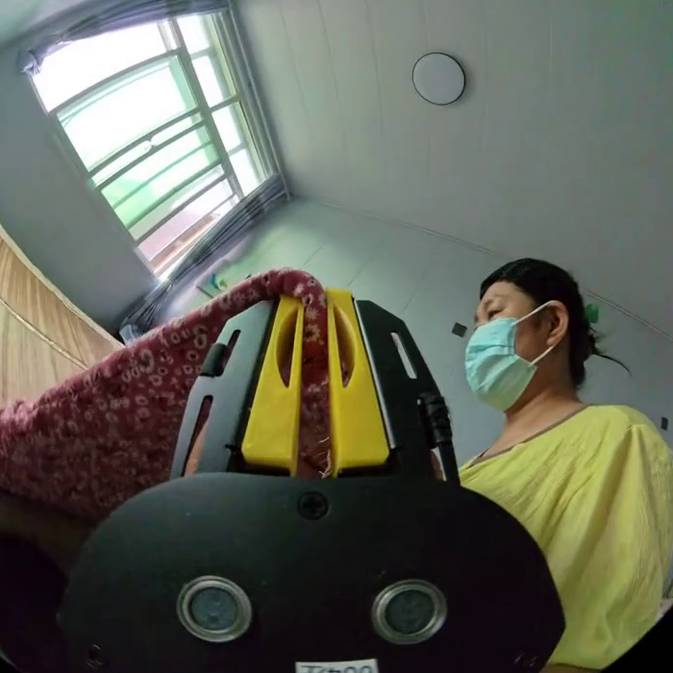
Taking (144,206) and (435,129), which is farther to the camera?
(144,206)

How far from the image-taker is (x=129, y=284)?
224.3cm

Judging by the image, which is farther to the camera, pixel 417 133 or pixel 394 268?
pixel 394 268

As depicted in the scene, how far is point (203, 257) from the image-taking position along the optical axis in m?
2.830

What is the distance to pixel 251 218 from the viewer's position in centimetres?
313.7

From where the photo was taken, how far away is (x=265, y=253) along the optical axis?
296.0cm

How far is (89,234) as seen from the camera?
1644 millimetres

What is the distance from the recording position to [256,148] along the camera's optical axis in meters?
2.754

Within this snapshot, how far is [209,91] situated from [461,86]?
8.126 ft

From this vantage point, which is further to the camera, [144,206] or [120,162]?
[144,206]

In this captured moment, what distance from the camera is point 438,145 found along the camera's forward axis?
1762 mm

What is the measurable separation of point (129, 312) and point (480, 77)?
12.231ft

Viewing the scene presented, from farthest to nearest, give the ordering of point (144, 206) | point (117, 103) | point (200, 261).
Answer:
1. point (200, 261)
2. point (144, 206)
3. point (117, 103)

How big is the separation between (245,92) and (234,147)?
2.275ft

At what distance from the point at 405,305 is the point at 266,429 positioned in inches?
93.72

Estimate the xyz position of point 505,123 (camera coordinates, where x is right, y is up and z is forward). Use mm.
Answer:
(1207, 1381, 1289)

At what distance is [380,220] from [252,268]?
1.568 meters

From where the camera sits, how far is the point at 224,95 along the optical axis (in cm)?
204.6

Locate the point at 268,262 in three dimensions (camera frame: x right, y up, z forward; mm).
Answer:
(-730, 787, 2810)

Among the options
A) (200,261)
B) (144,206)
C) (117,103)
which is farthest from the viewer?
(200,261)

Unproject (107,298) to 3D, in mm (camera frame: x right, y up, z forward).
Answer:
(-2264, 299, 2083)

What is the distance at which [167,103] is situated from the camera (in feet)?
5.468

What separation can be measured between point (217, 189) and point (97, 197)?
1490mm
